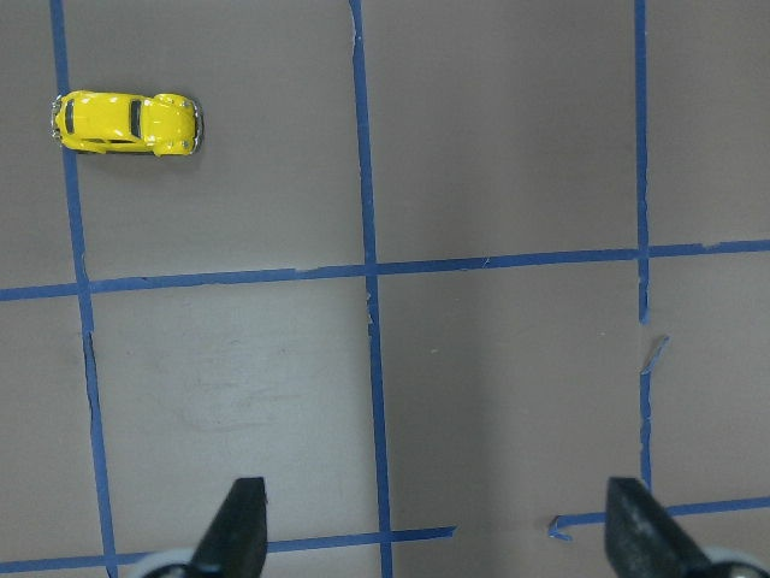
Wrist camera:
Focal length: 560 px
the glossy yellow beetle car left or right of hand = left
jaw tips to the glossy yellow beetle car forward along the gripper's pointing direction (cm) = 29
the glossy yellow beetle car vertical offset from gripper line, tool frame (cm; positive means down) = -15
